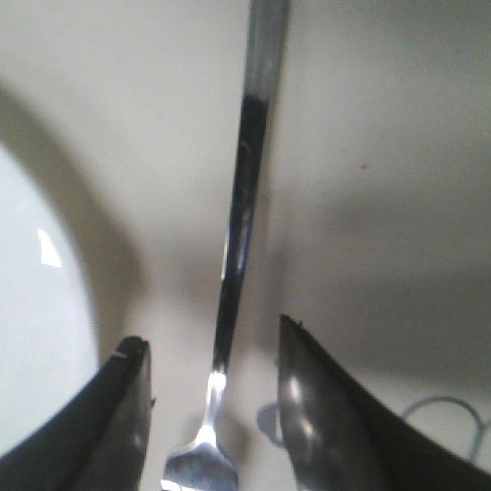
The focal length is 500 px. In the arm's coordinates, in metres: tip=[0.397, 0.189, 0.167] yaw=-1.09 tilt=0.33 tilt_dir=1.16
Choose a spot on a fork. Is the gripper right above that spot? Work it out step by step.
Fork: at (195, 467)
Going straight down, the gripper lands at: (248, 317)
Gap right in the picture ~ -0.016 m
Gap up in the picture ~ -0.045 m
Picture right, in the arm's axes = (cos(yaw), sin(yaw)) = (cos(-1.09), sin(-1.09)) = (0.462, -0.887)
Picture up, in the arm's axes = (-sin(yaw), cos(yaw)) = (0.887, 0.462)
Move = gap right * picture right + gap up * picture up = -0.016 * (0.462, -0.887) + (-0.045) * (0.887, 0.462) = (-0.047, -0.007) m
Target = tip + move = (0.397, 0.189) + (-0.047, -0.007) = (0.350, 0.182) m
Length of the move = sqrt((-0.047)**2 + (-0.007)**2) = 0.048 m
Lined up (within 0.02 m)? 0.048 >= 0.02, so no
